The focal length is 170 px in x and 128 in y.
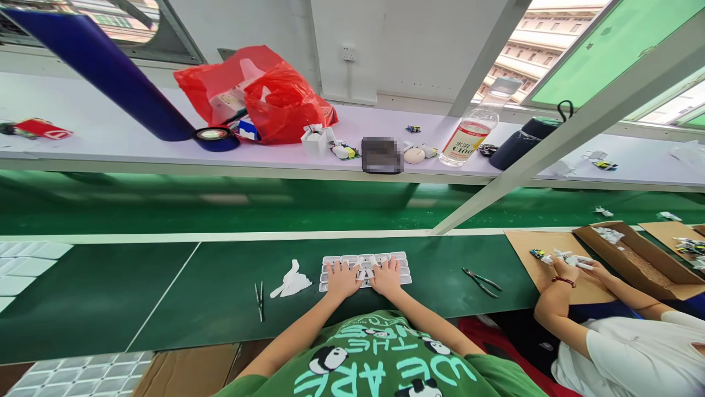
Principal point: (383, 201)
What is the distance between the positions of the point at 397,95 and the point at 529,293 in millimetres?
2226

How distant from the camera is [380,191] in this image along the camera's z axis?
3.160 feet

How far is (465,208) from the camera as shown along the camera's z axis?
543 mm

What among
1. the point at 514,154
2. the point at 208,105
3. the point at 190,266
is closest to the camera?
the point at 208,105

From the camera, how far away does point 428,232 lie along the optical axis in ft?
2.47

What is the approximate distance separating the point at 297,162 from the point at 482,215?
0.93 m

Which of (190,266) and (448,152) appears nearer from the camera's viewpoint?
(448,152)

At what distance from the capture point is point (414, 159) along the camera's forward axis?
0.38 m

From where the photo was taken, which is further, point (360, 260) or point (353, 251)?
point (353, 251)

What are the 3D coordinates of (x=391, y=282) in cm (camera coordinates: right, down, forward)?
(2.3, 32.5, 52.3)

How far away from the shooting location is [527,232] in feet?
2.81

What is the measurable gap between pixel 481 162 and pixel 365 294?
0.63m

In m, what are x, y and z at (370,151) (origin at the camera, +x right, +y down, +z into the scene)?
(-0.033, -0.152, 0.396)

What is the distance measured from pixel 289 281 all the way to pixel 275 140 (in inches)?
21.90

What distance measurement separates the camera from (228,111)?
1.151ft

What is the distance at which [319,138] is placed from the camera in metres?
0.33

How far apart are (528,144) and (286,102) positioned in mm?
496

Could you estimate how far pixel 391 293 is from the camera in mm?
484

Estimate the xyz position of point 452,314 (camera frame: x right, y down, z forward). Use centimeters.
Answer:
(21.7, 48.1, 55.2)

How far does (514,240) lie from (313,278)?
0.89m

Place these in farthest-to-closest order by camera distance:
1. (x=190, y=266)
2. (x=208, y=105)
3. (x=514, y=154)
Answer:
(x=190, y=266)
(x=514, y=154)
(x=208, y=105)

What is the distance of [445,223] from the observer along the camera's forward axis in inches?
25.54
